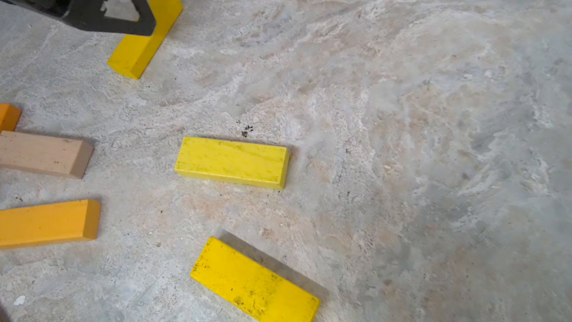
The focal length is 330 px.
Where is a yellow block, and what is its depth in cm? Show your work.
Location: (249, 163)
Opposite edges: (229, 181), (234, 142)
Size in pixels = √((234 − 229)² + (181 − 142)²) = 39 px
True size ≈ 3.1 cm
Depth = focal length × true size / size in pixels = 330 × 3.1 / 39 = 26.2 cm
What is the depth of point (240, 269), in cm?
23.3
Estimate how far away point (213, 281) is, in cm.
23.3
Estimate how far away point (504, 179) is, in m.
0.241
